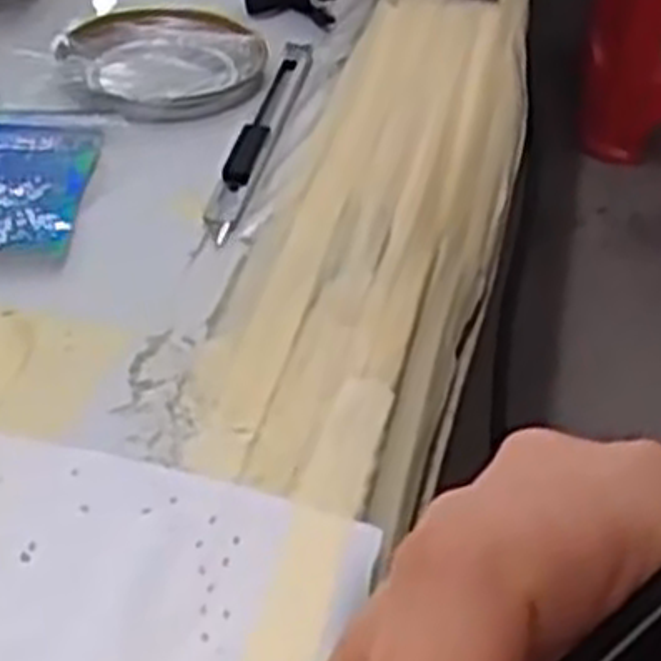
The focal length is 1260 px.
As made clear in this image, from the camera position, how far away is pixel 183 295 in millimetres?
375

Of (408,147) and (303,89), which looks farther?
(303,89)

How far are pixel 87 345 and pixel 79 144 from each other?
11.0cm

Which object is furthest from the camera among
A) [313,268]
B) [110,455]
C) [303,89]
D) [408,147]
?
[303,89]

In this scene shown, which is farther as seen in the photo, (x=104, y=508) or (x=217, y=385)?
(x=217, y=385)

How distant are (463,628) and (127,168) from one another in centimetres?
31.1

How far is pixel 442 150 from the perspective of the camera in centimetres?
43.6

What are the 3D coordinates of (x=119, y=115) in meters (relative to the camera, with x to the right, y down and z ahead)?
(-0.076, -0.078, 0.454)

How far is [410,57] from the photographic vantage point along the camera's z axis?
493 millimetres

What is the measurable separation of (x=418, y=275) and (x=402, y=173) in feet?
0.16

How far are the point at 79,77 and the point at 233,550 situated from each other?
23.2cm

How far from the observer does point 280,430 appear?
33.0 cm

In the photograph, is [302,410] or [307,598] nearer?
[307,598]

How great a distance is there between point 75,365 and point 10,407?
2.3cm

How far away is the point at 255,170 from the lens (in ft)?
1.39

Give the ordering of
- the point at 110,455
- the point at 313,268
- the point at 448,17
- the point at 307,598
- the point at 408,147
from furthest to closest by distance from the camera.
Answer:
the point at 448,17 → the point at 408,147 → the point at 313,268 → the point at 110,455 → the point at 307,598

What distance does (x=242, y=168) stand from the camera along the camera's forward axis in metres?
0.42

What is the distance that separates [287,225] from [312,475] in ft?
0.35

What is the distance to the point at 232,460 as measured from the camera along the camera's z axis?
1.060 feet

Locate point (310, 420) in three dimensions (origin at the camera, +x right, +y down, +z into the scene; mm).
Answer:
(-5, 24, 335)

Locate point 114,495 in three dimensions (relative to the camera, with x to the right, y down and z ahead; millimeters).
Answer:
(-53, 40, 311)

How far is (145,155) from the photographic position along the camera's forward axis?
0.44 m

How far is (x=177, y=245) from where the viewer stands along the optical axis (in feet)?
1.30
